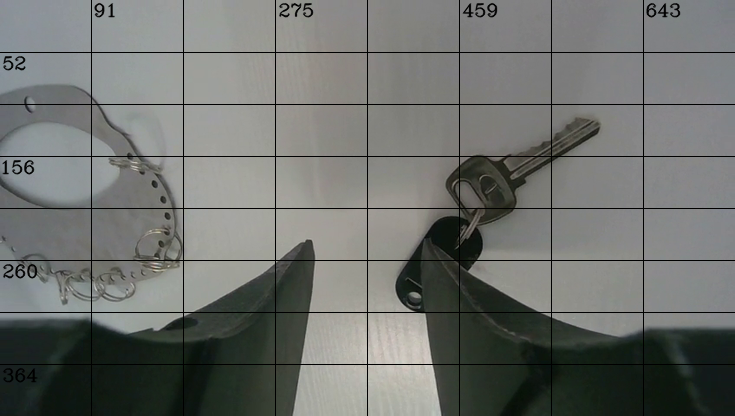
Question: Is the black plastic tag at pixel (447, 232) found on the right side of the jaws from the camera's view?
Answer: yes

